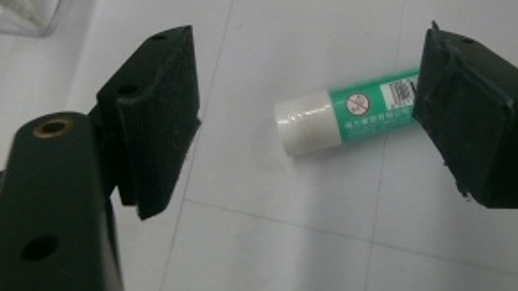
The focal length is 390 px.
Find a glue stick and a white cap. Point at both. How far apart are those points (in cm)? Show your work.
Glue stick: at (327, 118), depth: about 16.6 cm
White cap: at (304, 115), depth: about 16.8 cm
Gap in the image plane: about 1.0 cm
Depth gap = 16.8 - 16.6 = 0.2 cm
Straight-line distance = sqrt(gap in the image plane^2 + depth gap^2) = sqrt(1.0^2 + 0.2^2) = 1.0 cm
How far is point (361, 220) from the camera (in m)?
0.17
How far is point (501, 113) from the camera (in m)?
0.08
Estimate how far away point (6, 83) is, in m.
0.23
